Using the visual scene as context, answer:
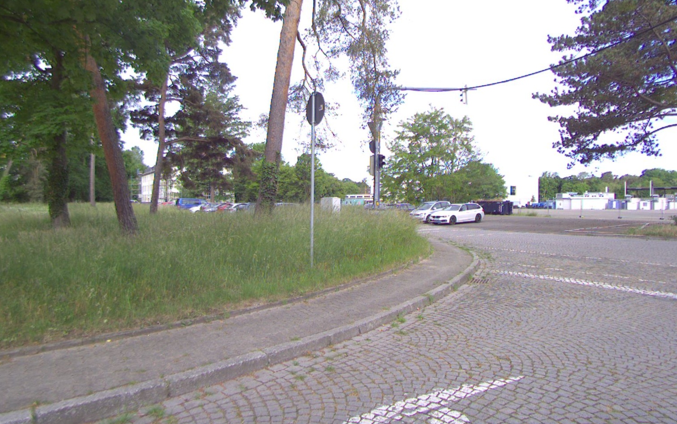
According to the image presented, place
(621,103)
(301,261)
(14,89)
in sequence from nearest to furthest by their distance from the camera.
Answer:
1. (301,261)
2. (14,89)
3. (621,103)

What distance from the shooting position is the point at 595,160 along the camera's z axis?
97.0 feet

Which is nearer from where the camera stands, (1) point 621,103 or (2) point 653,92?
(2) point 653,92

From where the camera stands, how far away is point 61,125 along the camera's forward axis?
13135mm

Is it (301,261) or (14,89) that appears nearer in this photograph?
(301,261)

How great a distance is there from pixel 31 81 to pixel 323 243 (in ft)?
55.0

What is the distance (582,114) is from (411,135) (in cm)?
1833

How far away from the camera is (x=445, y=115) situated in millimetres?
43312

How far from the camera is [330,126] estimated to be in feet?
53.5

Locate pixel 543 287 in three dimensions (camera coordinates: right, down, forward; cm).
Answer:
(366, 129, 808)

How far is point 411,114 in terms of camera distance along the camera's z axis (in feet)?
149

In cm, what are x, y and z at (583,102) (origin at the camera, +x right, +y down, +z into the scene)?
(1362, -588, 2502)

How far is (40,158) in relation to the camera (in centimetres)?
1422

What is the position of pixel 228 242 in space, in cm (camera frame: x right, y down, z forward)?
(-194, 51, 764)

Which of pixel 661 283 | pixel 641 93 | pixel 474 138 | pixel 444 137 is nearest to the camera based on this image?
pixel 661 283

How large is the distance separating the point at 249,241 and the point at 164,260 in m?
2.32

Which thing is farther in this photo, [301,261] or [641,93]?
[641,93]

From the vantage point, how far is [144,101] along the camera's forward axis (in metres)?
28.0

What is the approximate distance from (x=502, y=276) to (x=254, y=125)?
9.89 meters

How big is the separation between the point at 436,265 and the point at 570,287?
277 centimetres

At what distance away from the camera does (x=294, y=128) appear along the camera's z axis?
1647cm

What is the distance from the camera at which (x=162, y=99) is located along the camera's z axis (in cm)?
2735

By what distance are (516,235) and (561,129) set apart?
11.7 m
